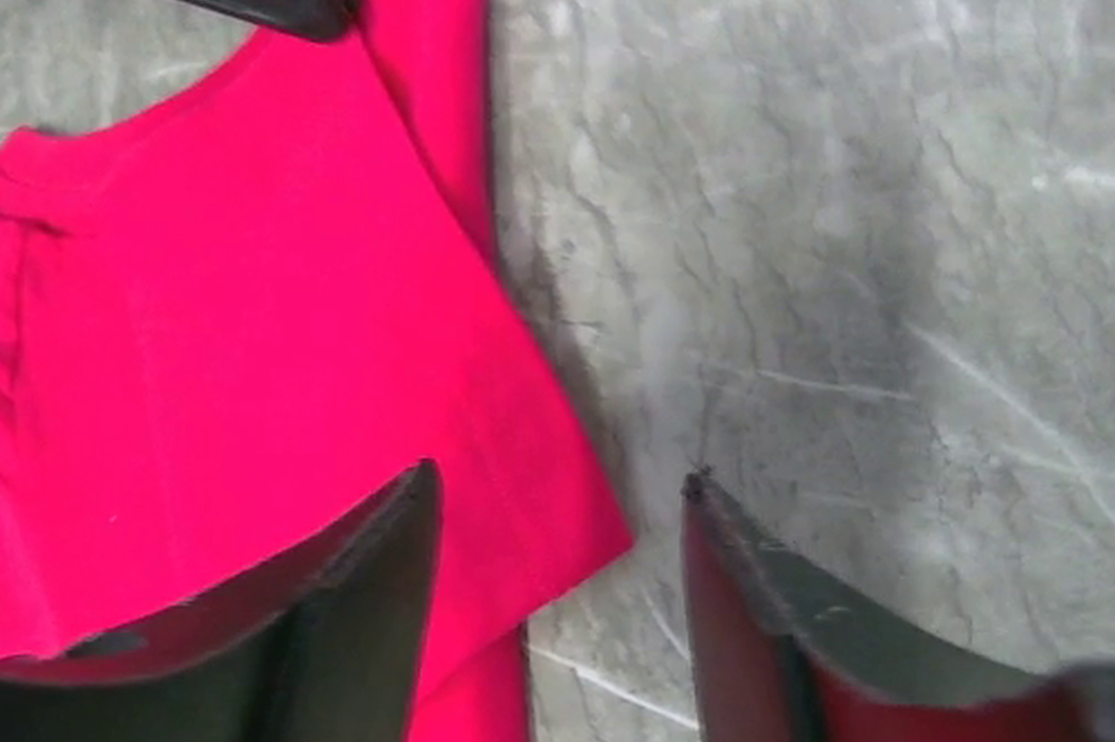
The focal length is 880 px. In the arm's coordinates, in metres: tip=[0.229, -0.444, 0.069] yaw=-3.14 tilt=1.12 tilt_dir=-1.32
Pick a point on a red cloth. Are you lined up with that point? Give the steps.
Red cloth: at (186, 325)
Where the gripper would land, going straight down: (671, 505)
Gap right in the image ≈ -0.138 m
Gap up in the image ≈ 0.050 m
Image right, in the arm's axes = (cos(yaw), sin(yaw)) = (cos(-3.14), sin(-3.14)) = (-1.000, -0.002)
Image up, in the arm's axes = (-sin(yaw), cos(yaw)) = (0.002, -1.000)
Move = gap right * image right + gap up * image up = -0.138 * (-1.000, -0.002) + 0.050 * (0.002, -1.000) = (0.138, -0.050) m
New position = tip + move = (0.229, -0.444) + (0.138, -0.050) = (0.367, -0.494) m
Length of the move = sqrt(0.138^2 + (-0.050)^2) = 0.147 m
Lined up (within 0.02 m)? 0.147 >= 0.02, so no
